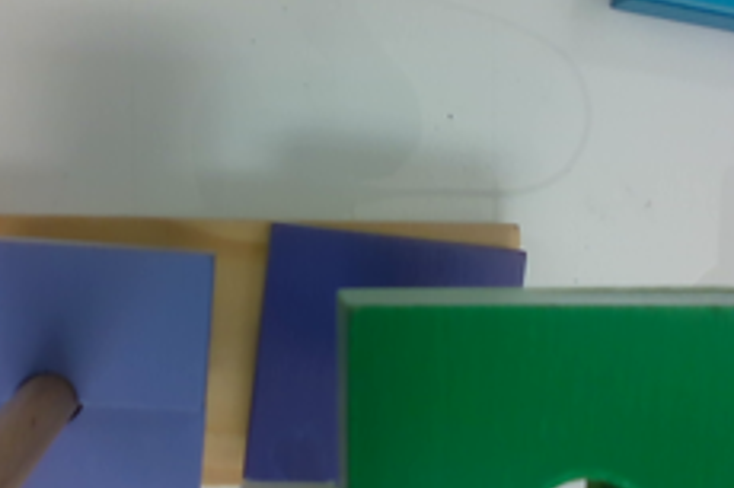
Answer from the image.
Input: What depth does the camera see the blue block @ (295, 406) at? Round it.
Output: Roughly 30 cm.
